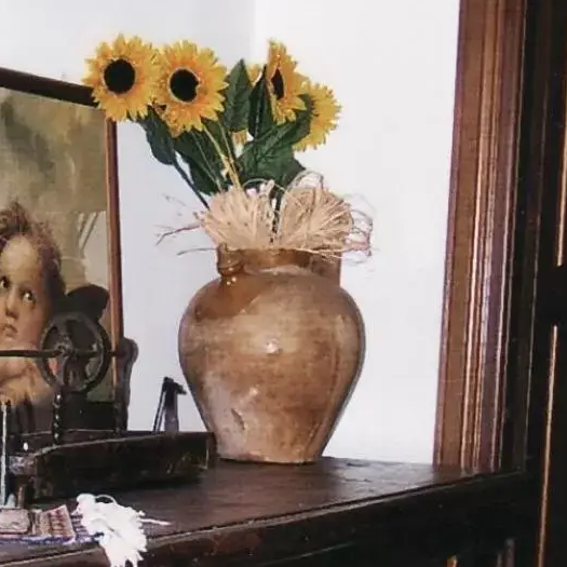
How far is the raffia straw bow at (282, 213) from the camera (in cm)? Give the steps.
Edge pixels: (194, 215), (372, 228)
Physical size ≈ 28.6 cm
Size in pixels = √((372 − 194)² + (228 − 215)²) = 178 px
Focal length ≈ 1720 px
Distance = focal length × physical size ÷ size in pixels = 1720 × 28.6 ÷ 178 = 276.4 cm
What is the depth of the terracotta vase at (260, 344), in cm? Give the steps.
Edge pixels: (274, 250), (274, 465)
Physical size ≈ 33.6 cm
Size in pixels = 465 − 250 = 215 px
Distance = focal length × physical size ÷ size in pixels = 1720 × 33.6 ÷ 215 = 268.8 cm
